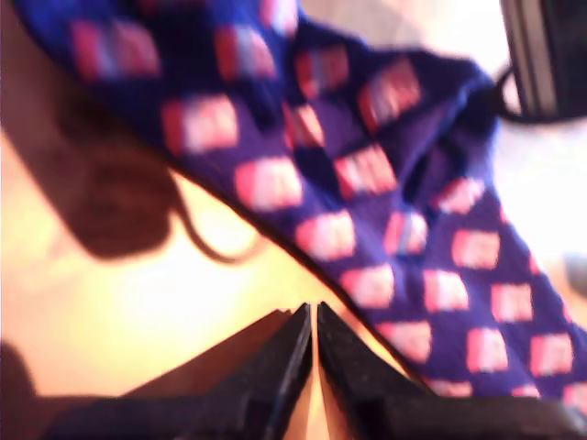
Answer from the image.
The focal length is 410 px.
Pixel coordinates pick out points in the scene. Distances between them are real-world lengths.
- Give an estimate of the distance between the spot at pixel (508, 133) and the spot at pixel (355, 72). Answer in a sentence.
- The distance is about 4.9 inches.
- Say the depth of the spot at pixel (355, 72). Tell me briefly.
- Roughly 5.7 inches.
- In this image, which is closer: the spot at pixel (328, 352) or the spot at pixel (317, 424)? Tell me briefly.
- The spot at pixel (328, 352), I think.
